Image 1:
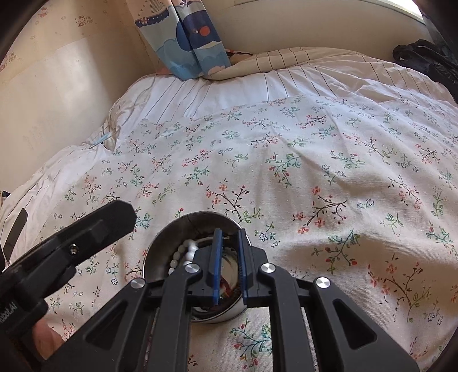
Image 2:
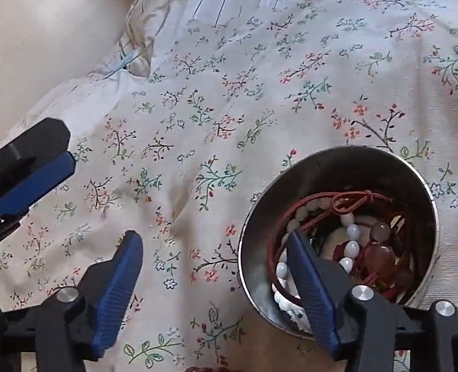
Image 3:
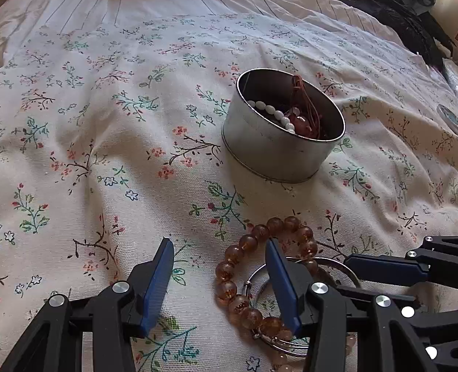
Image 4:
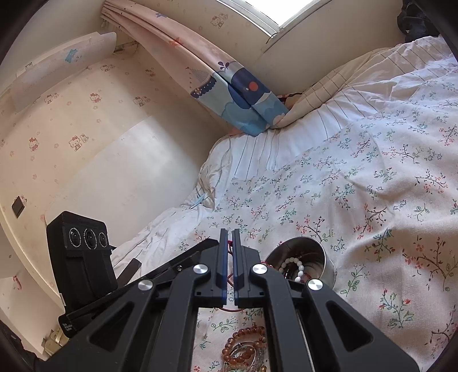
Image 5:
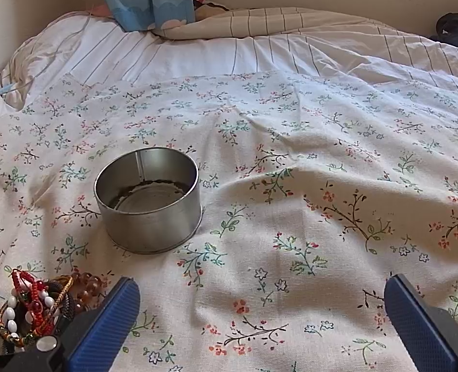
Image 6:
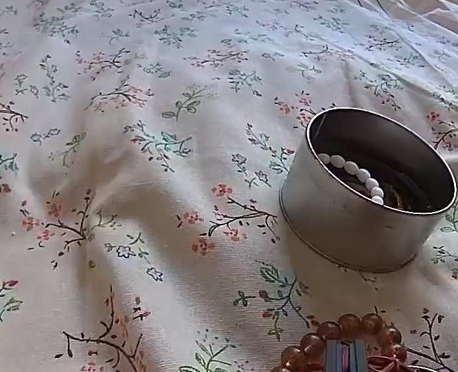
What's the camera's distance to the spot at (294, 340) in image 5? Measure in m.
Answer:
Roughly 0.166 m.
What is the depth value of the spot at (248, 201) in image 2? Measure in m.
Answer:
Roughly 0.215 m.
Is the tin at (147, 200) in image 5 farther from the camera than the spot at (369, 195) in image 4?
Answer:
Yep.
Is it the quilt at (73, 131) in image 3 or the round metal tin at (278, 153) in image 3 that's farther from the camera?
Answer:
The quilt.
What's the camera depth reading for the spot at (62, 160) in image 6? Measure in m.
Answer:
Roughly 0.269 m.
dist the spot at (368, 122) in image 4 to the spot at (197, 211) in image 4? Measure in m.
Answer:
Roughly 0.680 m.
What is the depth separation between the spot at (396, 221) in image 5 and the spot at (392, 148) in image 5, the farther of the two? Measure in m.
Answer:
Roughly 0.085 m.
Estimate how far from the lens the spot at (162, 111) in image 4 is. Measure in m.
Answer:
Roughly 1.075 m.
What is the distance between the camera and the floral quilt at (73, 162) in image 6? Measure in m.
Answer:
Roughly 0.267 m.
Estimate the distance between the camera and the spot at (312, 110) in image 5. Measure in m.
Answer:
Roughly 0.398 m.
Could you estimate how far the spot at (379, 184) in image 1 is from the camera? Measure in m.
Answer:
Roughly 0.135 m.
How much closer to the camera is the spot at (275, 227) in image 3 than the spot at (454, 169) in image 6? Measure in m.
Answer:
0.135 m.
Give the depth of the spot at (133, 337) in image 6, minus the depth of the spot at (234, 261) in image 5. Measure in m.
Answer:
-0.072 m.
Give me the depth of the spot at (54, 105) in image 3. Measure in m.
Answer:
Roughly 0.188 m.
